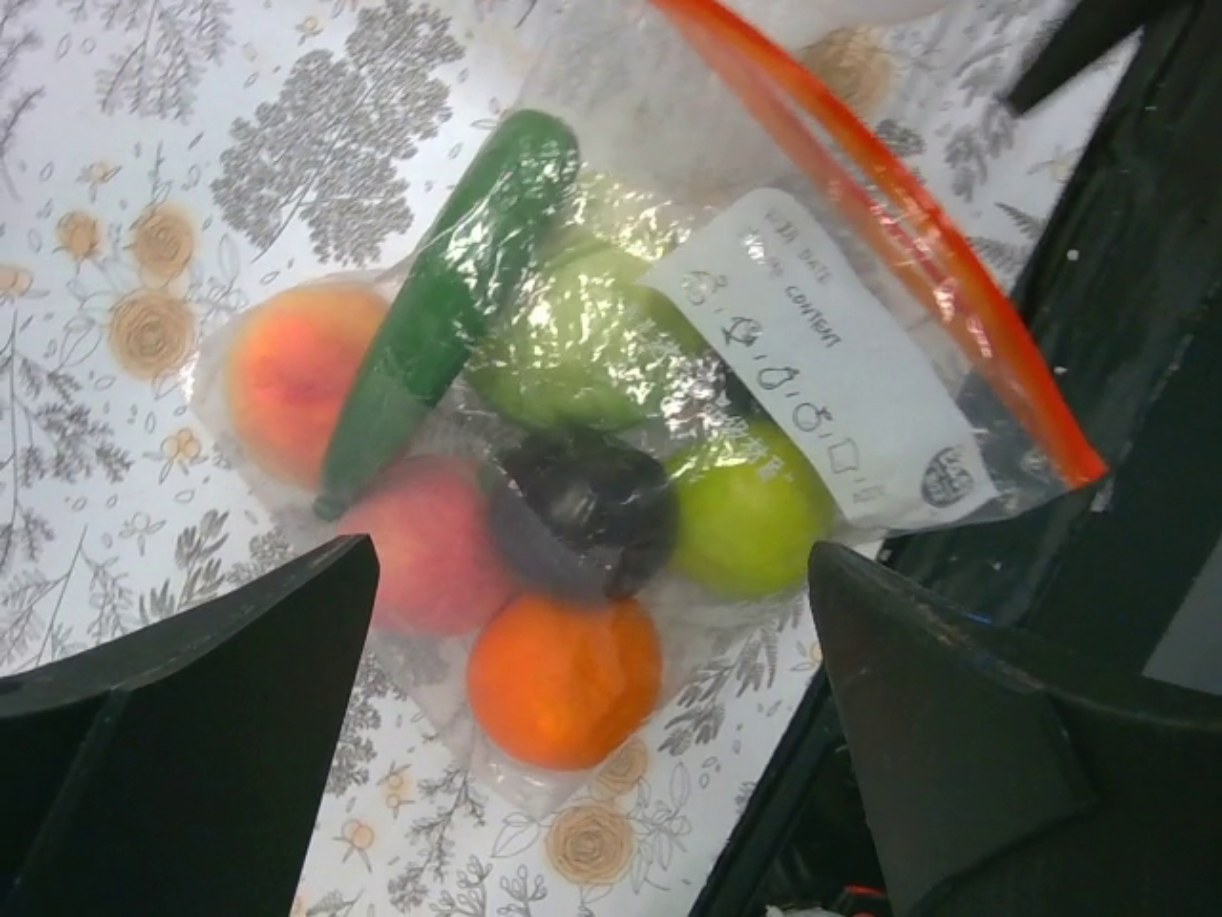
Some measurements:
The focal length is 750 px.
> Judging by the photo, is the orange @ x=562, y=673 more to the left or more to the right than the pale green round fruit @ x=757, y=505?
left
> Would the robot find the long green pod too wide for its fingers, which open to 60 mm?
nope
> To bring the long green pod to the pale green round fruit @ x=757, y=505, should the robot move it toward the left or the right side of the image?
right
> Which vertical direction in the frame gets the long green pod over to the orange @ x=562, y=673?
down
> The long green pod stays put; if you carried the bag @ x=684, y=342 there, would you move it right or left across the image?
left
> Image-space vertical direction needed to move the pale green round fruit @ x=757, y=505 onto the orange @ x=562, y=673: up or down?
down
